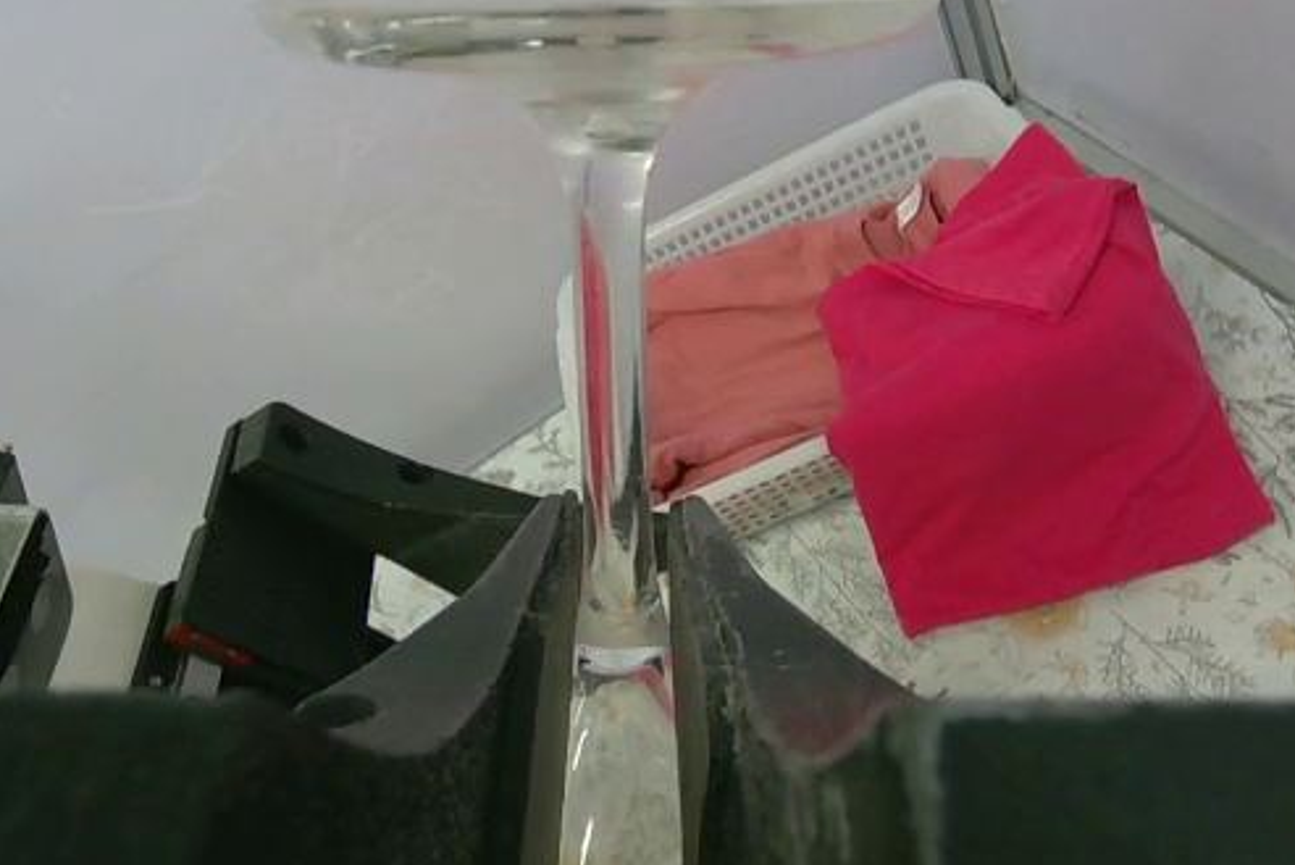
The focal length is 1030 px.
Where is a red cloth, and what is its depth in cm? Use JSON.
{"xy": [1033, 443], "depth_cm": 56.9}
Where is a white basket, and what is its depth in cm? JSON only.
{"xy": [865, 161], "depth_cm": 76.1}
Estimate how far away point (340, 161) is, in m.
0.733
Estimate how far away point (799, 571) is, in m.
0.674
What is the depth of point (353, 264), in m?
0.786
